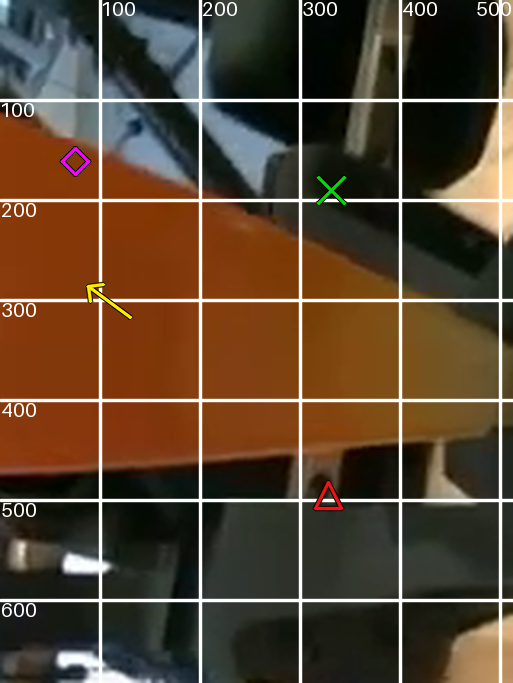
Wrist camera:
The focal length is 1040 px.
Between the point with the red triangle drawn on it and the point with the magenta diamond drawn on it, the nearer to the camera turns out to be the point with the magenta diamond drawn on it.
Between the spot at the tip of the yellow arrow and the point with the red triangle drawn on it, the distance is 13 centimetres.
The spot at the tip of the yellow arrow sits 7 centimetres from the camera.
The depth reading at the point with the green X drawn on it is 19 centimetres.
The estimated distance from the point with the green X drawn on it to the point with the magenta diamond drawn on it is 12 centimetres.
